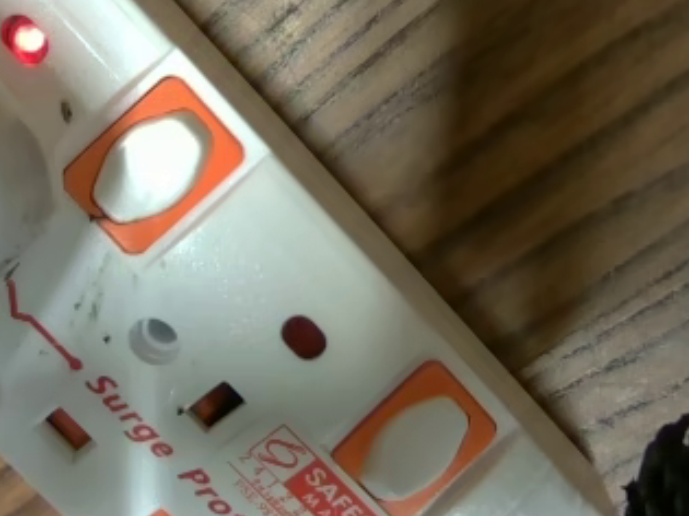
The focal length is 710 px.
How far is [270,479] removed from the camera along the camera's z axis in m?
0.108

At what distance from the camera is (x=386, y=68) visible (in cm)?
11.1

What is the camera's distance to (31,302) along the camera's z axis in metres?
0.101

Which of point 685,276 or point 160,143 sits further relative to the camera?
point 685,276

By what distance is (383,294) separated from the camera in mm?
103

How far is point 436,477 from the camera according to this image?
0.351 feet

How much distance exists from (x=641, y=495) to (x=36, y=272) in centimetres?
8.8

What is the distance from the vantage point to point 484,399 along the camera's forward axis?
0.353ft

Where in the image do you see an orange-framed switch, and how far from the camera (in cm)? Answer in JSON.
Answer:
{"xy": [149, 169], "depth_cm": 9.5}

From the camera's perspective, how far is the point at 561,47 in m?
0.108

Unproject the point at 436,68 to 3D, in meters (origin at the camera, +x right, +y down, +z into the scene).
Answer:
(0.014, -0.030, 0.111)

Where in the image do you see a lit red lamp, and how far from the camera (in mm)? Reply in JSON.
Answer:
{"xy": [25, 38], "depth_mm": 91}

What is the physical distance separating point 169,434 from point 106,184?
0.127ft

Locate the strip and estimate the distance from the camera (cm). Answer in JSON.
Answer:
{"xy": [257, 372], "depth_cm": 10.3}

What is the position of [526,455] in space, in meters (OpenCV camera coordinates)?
(0.027, 0.029, 0.109)

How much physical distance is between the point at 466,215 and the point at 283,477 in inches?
1.98

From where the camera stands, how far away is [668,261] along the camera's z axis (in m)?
0.118

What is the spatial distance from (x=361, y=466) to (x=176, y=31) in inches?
2.70
